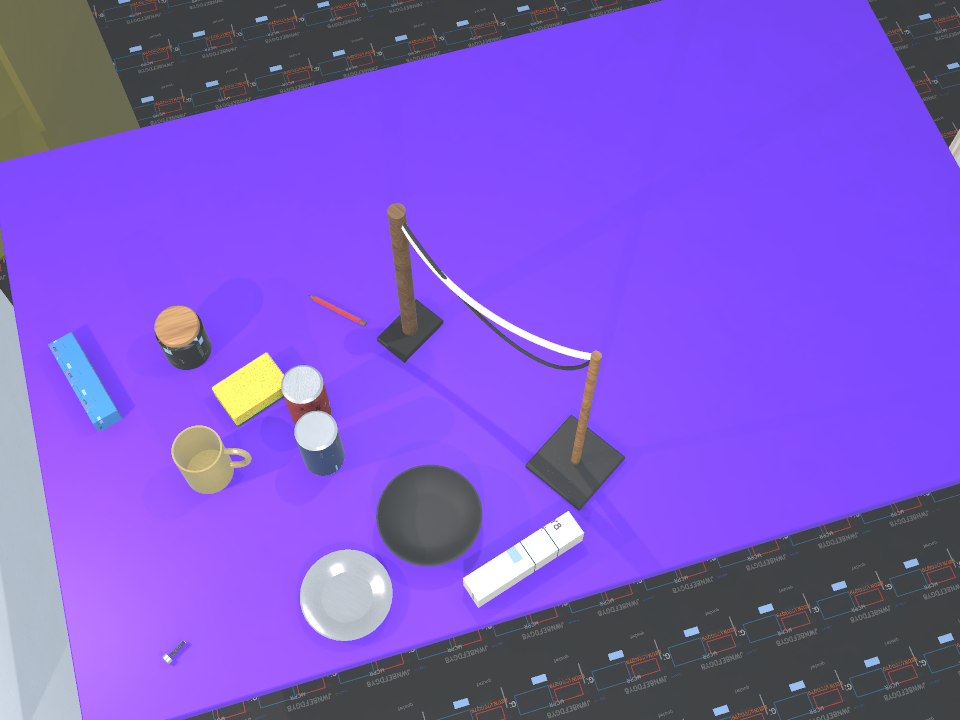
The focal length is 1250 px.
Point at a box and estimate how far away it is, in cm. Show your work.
Position in the image: (523, 559)
Edge pixels: (469, 594), (577, 524)
Span in pixels = √((577 - 469)² + (594 - 524)²) = 129 px
Physical span ≈ 19.9 cm
Depth = focal length · physical span / span in pixels = 1250 · 19.9 / 129 = 192.8 cm
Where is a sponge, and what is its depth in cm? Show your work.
Position in the image: (250, 389)
Edge pixels: (224, 407), (280, 371)
Span in pixels = √((280 - 224)² + (407 - 371)²) = 67 px
Physical span ≈ 10.7 cm
Depth = focal length · physical span / span in pixels = 1250 · 10.7 / 67 = 199.6 cm
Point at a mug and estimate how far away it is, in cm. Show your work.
Position in the image: (202, 454)
Edge pixels: (181, 432), (230, 480)
Span in pixels = √((230 - 181)² + (480 - 432)²) = 69 px
Physical span ≈ 10.8 cm
Depth = focal length · physical span / span in pixels = 1250 · 10.8 / 69 = 195.7 cm
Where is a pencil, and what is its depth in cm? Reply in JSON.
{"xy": [339, 310], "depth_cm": 212.3}
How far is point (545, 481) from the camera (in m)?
1.991
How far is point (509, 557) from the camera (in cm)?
190.6
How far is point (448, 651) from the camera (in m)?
2.687
